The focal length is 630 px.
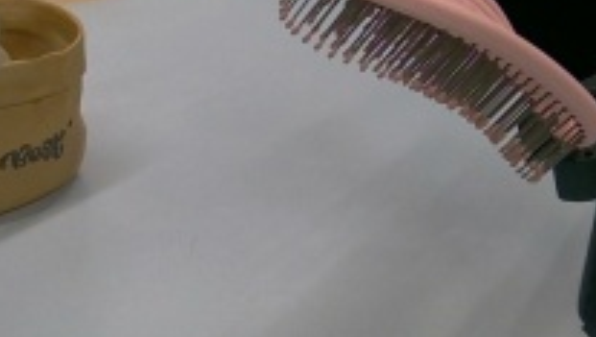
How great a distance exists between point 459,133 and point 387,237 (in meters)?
0.137

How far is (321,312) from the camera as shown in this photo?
27.7cm

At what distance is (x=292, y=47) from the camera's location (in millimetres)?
490

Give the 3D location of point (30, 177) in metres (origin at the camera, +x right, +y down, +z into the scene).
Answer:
(-0.120, 0.004, 0.268)

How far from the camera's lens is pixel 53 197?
0.293 m

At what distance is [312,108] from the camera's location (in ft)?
1.377

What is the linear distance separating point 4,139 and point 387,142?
239 mm

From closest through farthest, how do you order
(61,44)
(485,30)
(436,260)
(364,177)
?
(485,30), (61,44), (436,260), (364,177)

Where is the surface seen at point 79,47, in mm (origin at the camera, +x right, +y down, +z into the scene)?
(-96, -53, 264)

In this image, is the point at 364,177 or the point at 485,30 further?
the point at 364,177

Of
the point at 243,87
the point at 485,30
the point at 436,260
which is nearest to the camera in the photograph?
the point at 485,30

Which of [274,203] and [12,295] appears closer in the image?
[12,295]

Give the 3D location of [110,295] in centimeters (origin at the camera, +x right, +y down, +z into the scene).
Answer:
(-7.9, 5.3, 25.5)

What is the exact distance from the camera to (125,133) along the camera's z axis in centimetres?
34.8

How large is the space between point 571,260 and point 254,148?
17.9cm

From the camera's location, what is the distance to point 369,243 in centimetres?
32.4

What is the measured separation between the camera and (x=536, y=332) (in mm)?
300

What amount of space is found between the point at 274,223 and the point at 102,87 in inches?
5.96

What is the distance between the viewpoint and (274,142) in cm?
37.8

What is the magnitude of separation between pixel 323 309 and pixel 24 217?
0.143 meters

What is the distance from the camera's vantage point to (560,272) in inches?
13.40

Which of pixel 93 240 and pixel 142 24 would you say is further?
pixel 142 24

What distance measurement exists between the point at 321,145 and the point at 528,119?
0.166 m
